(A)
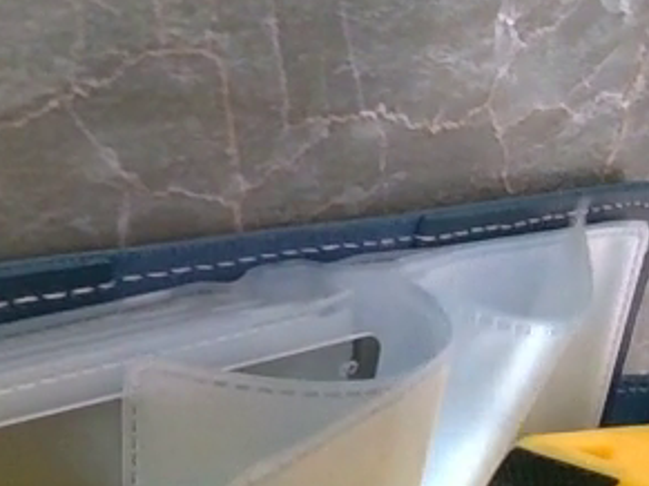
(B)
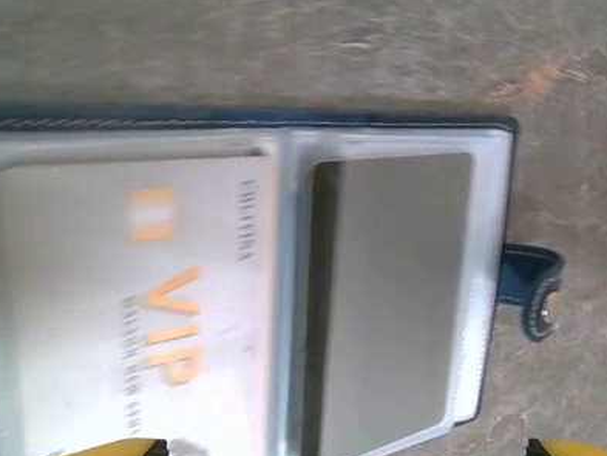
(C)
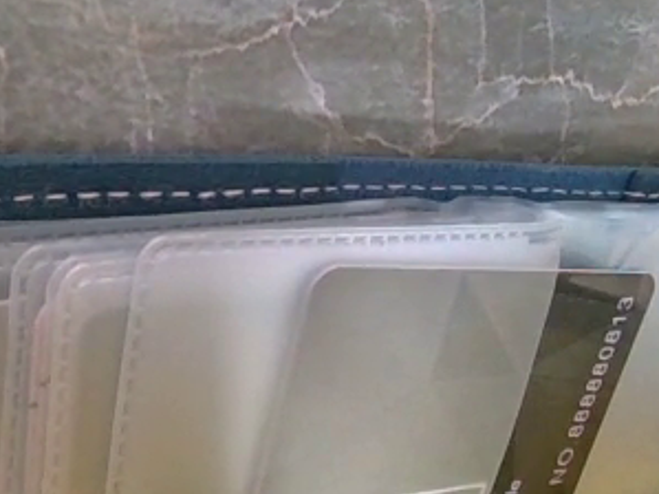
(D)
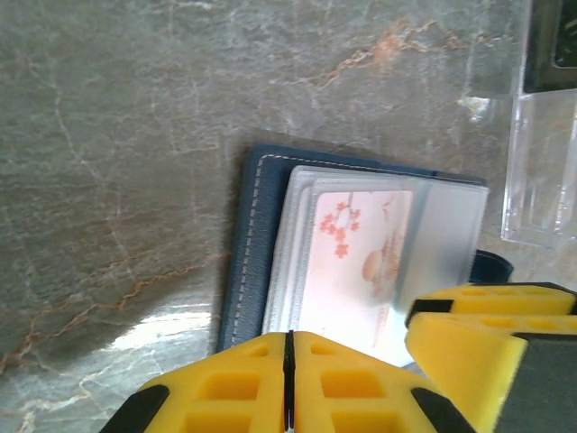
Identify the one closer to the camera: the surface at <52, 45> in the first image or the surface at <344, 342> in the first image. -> surface at <52, 45> in the first image
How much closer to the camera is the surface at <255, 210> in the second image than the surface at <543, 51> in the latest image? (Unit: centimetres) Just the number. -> 4.9
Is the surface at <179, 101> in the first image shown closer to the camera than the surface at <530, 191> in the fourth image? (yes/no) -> yes
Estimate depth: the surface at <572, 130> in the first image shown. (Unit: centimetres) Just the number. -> 13.6
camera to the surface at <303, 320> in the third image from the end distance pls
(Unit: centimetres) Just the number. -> 15.0
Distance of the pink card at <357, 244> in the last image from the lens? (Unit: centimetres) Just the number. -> 13.8
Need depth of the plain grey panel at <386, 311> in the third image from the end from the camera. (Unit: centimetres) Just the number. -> 16.3
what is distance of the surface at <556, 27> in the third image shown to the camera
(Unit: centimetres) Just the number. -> 10.6
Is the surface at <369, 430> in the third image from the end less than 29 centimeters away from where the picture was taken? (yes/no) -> yes
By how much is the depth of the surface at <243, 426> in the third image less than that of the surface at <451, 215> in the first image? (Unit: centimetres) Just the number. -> 3.4
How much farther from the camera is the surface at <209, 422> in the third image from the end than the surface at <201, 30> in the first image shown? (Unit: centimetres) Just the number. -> 5.3
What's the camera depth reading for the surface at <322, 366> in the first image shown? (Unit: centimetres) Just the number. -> 10.8
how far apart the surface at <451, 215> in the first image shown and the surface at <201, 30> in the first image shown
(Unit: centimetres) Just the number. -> 4.6
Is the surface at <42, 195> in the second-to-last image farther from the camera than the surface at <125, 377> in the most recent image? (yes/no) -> no
